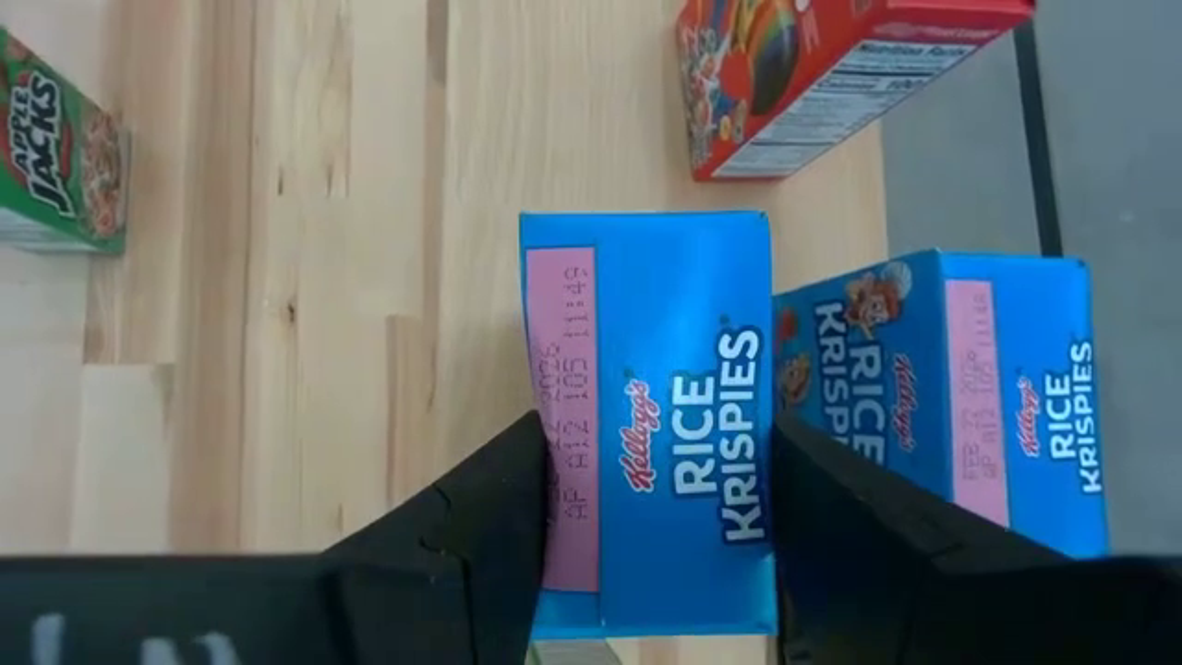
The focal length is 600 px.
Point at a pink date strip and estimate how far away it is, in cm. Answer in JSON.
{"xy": [560, 268], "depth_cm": 9.6}
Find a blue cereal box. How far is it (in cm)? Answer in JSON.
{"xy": [937, 351], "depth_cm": 13.0}
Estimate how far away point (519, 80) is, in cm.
23.6
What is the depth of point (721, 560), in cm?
9.4
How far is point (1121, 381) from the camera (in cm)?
167.4
